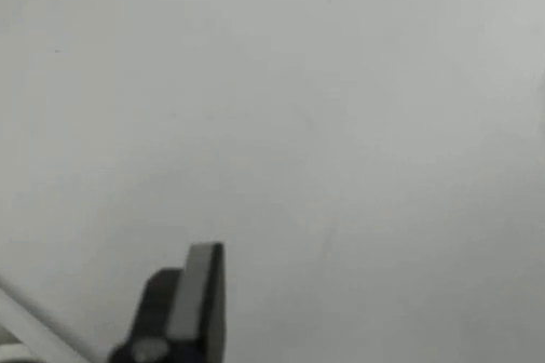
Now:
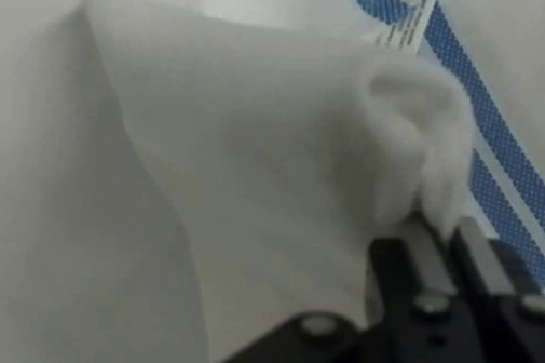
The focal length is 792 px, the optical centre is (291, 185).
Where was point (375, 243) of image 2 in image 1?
moved
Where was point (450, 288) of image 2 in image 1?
on the gripper
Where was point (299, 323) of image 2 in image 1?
on the gripper
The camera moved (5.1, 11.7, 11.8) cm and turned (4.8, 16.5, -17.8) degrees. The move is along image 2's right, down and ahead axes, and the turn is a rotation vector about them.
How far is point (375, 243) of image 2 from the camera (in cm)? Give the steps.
In image 1: it moved, so can't triangulate
Depth ≈ 16.2 cm
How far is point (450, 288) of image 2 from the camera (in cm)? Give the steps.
In image 1: it moves with the camera, so can't triangulate
Depth ≈ 13.8 cm
